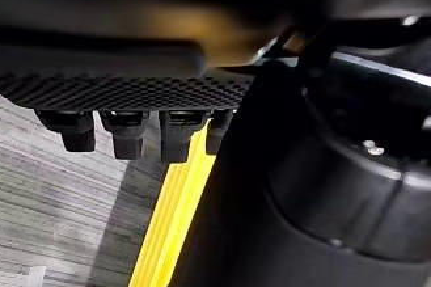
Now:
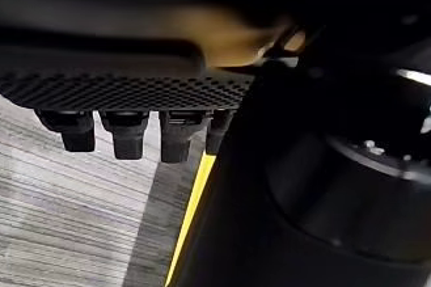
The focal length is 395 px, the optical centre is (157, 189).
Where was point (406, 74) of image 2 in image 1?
on the gripper
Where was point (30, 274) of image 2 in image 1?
[6, 235]
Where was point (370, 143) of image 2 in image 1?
on the gripper
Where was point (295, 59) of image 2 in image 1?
on the gripper
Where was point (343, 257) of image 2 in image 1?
on the gripper
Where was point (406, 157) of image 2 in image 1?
on the gripper
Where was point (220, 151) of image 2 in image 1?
on the gripper
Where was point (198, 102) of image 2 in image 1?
on the gripper
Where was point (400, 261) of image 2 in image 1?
on the gripper
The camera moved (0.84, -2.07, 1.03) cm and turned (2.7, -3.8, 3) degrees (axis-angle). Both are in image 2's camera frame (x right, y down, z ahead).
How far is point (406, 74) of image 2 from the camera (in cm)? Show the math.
Match in image 1: it moves with the camera, so can't triangulate
Estimated depth ≈ 6.1 cm
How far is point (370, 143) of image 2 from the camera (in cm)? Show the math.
Match in image 1: it moves with the camera, so can't triangulate
Estimated depth ≈ 6.0 cm
